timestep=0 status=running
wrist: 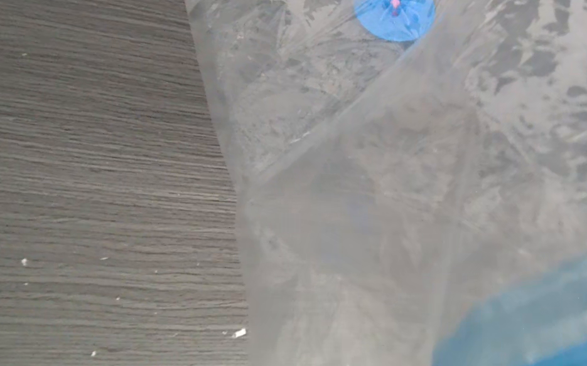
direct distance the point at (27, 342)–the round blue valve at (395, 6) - 0.27 m
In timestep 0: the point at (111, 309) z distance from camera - 0.27 m
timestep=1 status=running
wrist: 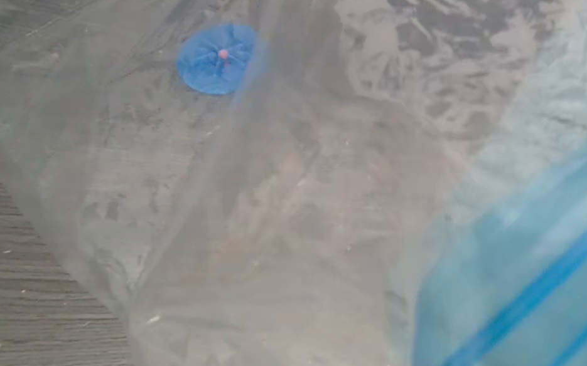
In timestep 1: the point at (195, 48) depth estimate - 0.30 m
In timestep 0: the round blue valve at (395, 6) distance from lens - 0.27 m
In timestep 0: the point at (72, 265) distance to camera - 0.27 m
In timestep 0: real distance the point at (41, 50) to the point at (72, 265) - 0.11 m
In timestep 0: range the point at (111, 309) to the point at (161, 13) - 0.16 m
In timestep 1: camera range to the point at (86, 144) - 0.29 m
